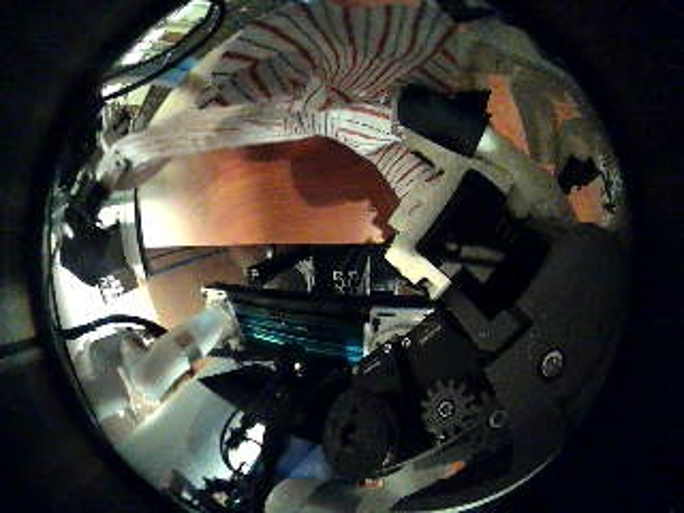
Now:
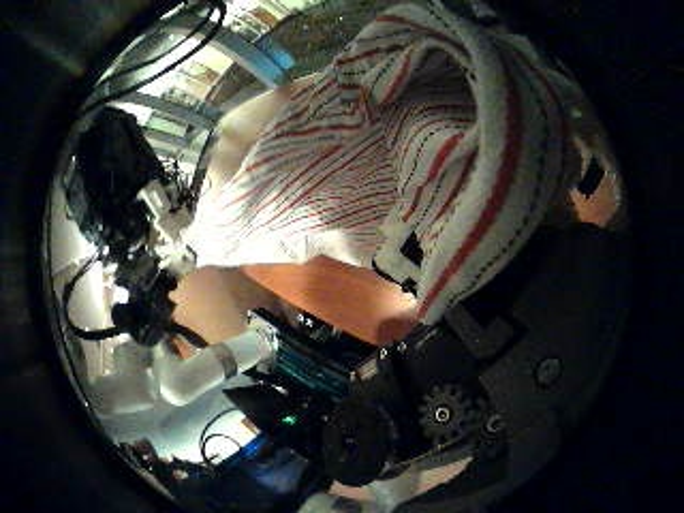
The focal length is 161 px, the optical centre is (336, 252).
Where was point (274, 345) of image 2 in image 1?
[231, 312]
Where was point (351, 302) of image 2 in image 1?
[250, 204]
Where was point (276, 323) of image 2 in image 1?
[225, 287]
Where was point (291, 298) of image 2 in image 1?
[209, 239]
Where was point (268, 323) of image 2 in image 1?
[217, 290]
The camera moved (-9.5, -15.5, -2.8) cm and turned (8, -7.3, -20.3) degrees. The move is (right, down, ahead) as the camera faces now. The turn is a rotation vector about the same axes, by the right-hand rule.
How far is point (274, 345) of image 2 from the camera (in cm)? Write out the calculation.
In image 1: (231, 312)
Lens distortion: too large to triangulate
Depth ~ 39.4 cm
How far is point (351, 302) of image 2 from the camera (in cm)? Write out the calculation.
In image 1: (250, 204)
Lens distortion: too large to triangulate
Depth ~ 26.0 cm
